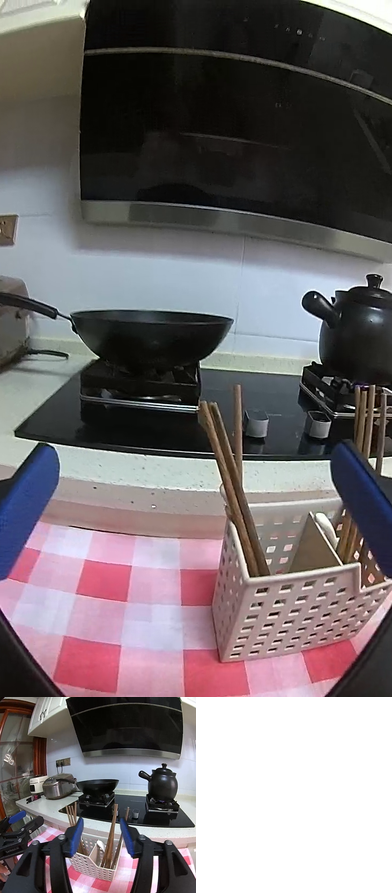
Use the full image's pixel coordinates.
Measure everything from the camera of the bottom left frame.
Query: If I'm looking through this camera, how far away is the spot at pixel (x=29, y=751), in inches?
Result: ~39 inches.
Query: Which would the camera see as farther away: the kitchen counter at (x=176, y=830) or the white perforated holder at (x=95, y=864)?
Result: The kitchen counter.
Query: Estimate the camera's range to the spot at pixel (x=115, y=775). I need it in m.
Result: ~0.87 metres.
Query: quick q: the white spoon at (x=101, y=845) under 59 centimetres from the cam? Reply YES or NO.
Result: YES.
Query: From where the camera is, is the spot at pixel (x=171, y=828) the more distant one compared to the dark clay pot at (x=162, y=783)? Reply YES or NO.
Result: NO.
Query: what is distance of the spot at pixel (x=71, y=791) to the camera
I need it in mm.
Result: ~916 millimetres.
